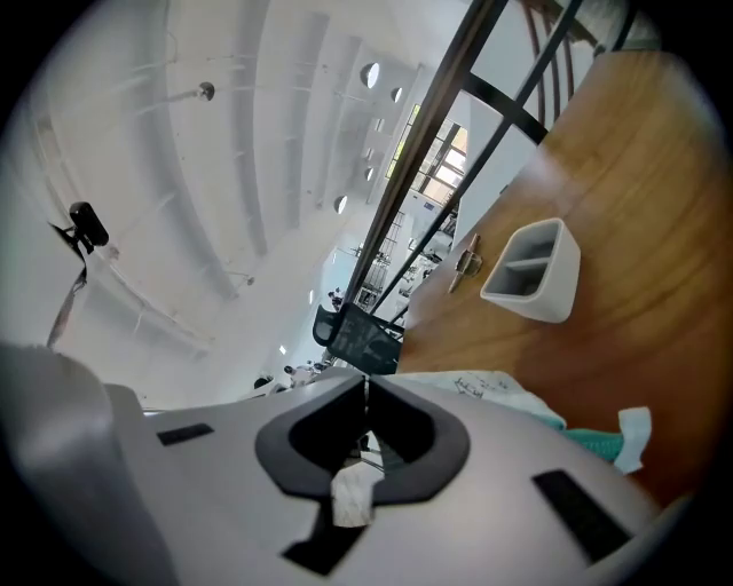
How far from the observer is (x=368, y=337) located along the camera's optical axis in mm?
1053

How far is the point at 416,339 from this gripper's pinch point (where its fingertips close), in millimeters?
487

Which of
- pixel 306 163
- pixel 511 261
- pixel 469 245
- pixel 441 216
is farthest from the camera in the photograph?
pixel 306 163

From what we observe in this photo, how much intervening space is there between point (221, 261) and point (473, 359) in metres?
3.93

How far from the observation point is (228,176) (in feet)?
7.42

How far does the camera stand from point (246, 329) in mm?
3864

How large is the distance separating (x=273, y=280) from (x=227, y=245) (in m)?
1.67

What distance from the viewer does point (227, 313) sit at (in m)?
3.45

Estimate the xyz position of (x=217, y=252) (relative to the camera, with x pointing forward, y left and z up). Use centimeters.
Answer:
(258.2, 275.7, 66.0)

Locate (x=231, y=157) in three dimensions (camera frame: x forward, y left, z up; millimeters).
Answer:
(2098, 2319, 2267)

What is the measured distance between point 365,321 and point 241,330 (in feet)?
13.90

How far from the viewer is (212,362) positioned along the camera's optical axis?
9.540 ft

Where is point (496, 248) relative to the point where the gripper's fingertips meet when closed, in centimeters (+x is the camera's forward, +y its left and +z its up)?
(21.9, -29.7, 14.0)

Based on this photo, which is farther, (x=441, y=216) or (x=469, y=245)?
(x=441, y=216)

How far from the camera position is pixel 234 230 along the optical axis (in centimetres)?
302.2

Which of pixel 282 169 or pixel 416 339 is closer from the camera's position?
pixel 416 339

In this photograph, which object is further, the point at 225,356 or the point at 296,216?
the point at 296,216

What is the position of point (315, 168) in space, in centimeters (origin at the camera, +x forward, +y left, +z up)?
(446.1, 150.5, 357.4)

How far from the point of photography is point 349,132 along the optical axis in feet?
14.01

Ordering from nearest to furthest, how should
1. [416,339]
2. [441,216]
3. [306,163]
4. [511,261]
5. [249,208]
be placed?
[511,261]
[416,339]
[441,216]
[249,208]
[306,163]

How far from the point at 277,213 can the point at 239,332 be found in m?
3.28

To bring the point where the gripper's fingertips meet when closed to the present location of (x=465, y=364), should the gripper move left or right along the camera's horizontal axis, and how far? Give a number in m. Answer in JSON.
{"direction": "right", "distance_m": 0.200}

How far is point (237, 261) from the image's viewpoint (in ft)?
11.46

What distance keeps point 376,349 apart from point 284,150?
4581mm

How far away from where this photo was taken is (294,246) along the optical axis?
495.2cm

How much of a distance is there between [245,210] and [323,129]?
3049mm

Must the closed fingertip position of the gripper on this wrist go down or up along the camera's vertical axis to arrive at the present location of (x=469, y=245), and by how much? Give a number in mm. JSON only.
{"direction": "up", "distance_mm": 175}
